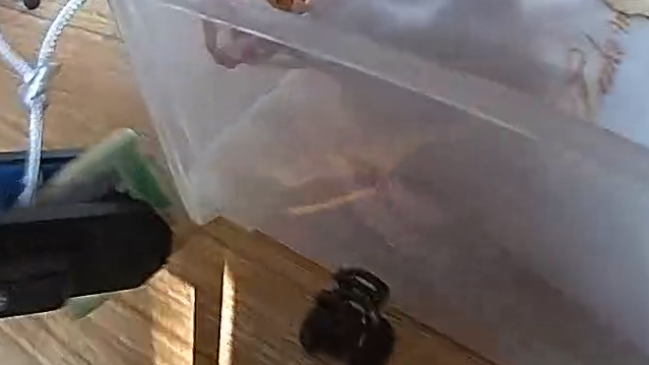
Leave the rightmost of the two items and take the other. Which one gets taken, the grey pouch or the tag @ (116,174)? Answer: the tag
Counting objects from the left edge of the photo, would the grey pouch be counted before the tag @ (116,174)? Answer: no
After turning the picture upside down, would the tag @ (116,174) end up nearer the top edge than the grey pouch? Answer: yes
